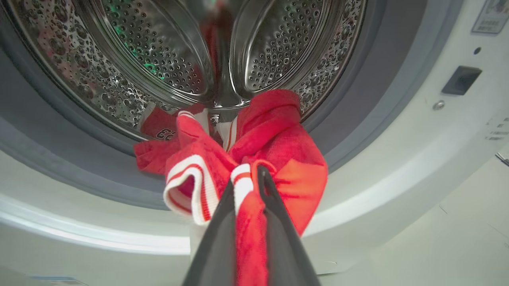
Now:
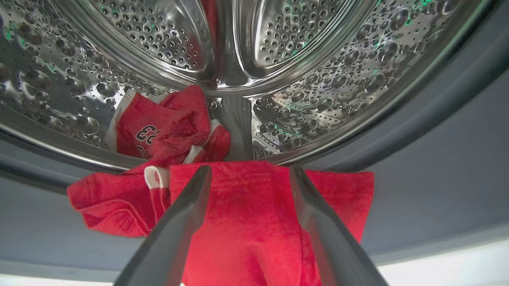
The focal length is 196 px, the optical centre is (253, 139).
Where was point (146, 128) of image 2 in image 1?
[163, 130]
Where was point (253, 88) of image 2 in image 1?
[244, 107]
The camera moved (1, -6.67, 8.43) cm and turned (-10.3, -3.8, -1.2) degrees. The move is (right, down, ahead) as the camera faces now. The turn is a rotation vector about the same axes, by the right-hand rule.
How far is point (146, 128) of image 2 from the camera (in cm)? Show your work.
Match in image 1: (163, 130)
Lens distortion: small
With the camera's turn undone = (163, 130) rotated by (10.3, 3.8, 1.2) degrees = (177, 93)
Parallax in y = 93 − 128 = -35 px
Pixels from centre = 93 − 139 = -46 px
Depth = (focal length × move down − pixels from centre × move ahead) / parallax = (196 × (-6.67) − (-46) × 8.43) / (-35) = (-1307.32 − (-387.78)) / (-35) = -919.54 / (-35) = 26.3 cm
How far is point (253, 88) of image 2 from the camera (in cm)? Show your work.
Match in image 1: (244, 107)
Lens distortion: small
With the camera's turn undone = (244, 107) rotated by (10.3, 3.8, 1.2) degrees = (258, 69)
Parallax in y = 69 − 88 = -19 px
Pixels from centre = 69 − 139 = -70 px
Depth = (focal length × move down − pixels from centre × move ahead) / parallax = (196 × (-6.67) − (-70) × 8.43) / (-19) = (-1307.32 − (-590.1)) / (-19) = -717.22 / (-19) = 37.7 cm
